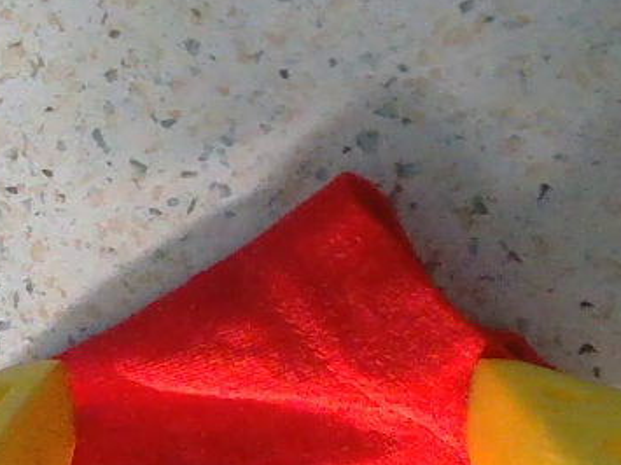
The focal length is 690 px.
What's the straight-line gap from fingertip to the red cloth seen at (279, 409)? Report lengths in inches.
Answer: My estimate: 0.7 in.
